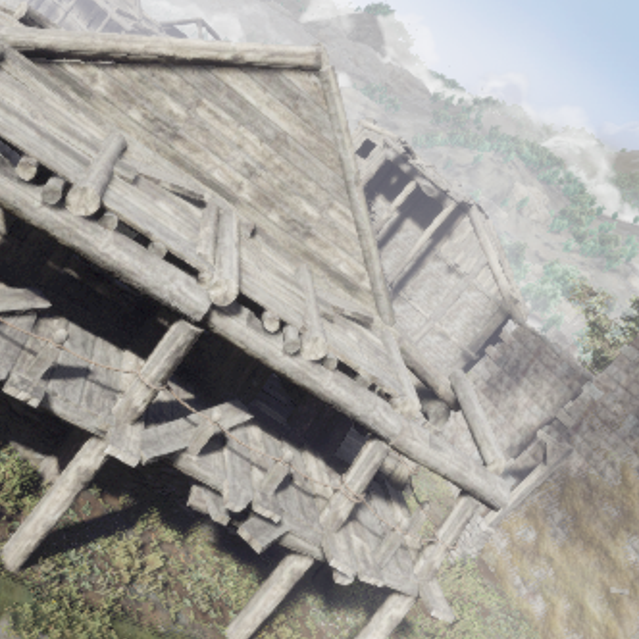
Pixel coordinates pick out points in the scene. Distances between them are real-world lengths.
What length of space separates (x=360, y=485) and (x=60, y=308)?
602 cm

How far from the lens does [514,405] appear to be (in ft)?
81.7

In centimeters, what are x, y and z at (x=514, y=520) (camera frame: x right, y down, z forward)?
(644, 659, 2172)

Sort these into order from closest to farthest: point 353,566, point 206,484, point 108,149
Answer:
point 108,149, point 206,484, point 353,566

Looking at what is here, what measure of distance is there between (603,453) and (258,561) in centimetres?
1227

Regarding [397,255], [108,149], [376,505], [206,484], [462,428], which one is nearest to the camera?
[108,149]

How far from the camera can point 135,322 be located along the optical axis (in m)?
10.9

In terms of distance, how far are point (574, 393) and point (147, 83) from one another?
63.5 ft

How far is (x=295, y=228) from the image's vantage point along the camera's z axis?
447 inches

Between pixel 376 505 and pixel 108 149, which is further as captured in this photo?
pixel 376 505

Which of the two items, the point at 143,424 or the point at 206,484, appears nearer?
the point at 143,424

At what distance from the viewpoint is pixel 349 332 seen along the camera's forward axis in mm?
11269

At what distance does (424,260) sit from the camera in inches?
1301

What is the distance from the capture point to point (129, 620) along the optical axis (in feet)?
34.0

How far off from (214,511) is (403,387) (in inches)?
150

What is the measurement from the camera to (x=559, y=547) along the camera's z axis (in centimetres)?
2038

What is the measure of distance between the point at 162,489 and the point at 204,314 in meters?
5.17

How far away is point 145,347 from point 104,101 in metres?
4.24

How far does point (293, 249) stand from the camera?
11525 mm

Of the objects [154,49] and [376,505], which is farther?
[376,505]

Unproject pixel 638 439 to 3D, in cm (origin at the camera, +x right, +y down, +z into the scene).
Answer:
(972, 357, 2002)

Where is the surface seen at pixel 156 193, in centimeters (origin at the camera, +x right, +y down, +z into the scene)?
(-257, -201, 936)

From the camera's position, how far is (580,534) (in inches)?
792
